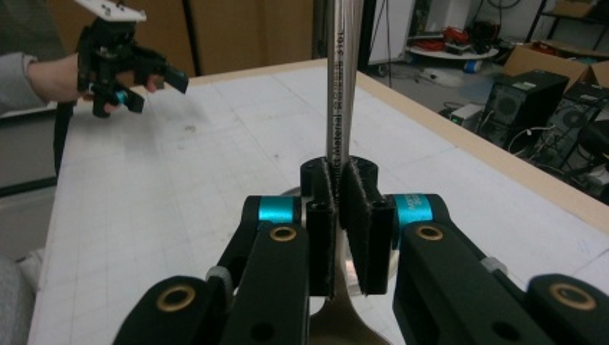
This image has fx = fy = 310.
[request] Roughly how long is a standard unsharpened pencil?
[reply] About 19 cm
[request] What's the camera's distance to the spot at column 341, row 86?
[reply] About 0.09 metres.
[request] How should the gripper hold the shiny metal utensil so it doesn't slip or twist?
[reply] Firmly, with both jaws flat against it
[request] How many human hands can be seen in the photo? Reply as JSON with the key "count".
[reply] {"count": 1}
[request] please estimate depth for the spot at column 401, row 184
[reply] Looks like 0.38 metres.
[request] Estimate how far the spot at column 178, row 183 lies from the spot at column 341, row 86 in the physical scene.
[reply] It comes to 0.33 metres.
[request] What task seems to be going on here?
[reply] A gripper is holding a metal utensil upright over a white table, perhaps to pick it up or move it.
